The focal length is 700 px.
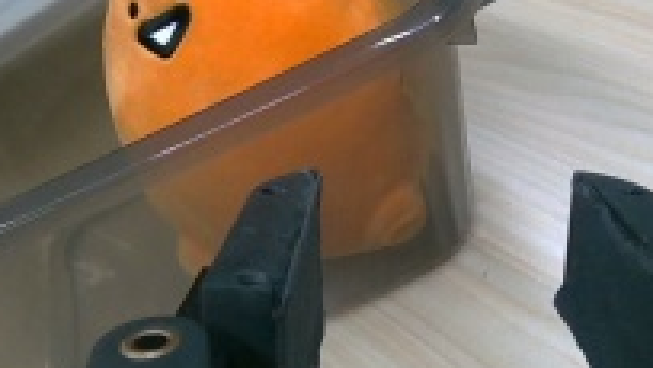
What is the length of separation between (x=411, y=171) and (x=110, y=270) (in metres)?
0.099

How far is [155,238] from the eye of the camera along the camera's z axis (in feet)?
0.702

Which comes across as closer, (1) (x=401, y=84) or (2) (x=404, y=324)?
(1) (x=401, y=84)

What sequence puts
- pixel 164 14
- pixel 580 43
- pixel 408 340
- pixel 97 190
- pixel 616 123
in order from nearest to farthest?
pixel 97 190 < pixel 164 14 < pixel 408 340 < pixel 616 123 < pixel 580 43

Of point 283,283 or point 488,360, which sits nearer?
point 283,283

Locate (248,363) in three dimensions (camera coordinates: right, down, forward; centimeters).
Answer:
(-0.8, 1.9, 7.5)

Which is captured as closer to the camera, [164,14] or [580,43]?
[164,14]

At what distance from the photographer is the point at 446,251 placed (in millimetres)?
273

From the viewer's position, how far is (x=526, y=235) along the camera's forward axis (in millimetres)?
277

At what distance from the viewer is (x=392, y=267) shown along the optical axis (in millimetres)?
268

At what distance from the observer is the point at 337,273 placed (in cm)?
26.2

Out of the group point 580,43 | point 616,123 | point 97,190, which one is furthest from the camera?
point 580,43

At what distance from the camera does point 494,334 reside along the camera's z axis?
0.836 feet

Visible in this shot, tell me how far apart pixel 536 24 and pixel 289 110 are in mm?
219

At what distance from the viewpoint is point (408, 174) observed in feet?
0.756

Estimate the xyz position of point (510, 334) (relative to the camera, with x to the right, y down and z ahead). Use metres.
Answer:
(0.068, 0.056, 0.253)

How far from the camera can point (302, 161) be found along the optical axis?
21.0 centimetres

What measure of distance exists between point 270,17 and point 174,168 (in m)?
0.066

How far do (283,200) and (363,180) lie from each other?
13.2 centimetres

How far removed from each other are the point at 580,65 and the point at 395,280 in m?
0.143

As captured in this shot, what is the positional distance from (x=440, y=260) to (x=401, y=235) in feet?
0.100

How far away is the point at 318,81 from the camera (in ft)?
0.581

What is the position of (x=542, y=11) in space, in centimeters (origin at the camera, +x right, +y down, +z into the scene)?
(11.4, -9.1, 35.7)
